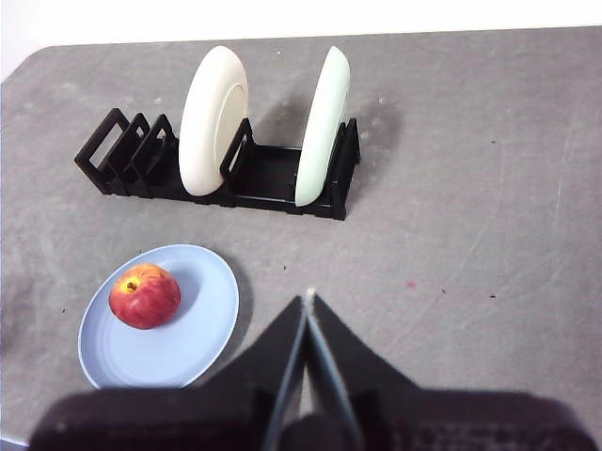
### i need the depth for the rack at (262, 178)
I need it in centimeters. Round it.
63 centimeters

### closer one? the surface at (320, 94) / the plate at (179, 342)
the surface at (320, 94)

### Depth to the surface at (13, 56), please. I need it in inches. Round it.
40 inches

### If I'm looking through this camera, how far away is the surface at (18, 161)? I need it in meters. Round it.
0.78 meters

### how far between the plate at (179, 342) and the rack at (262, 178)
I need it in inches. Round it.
10 inches

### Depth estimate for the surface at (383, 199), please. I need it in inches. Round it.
23 inches

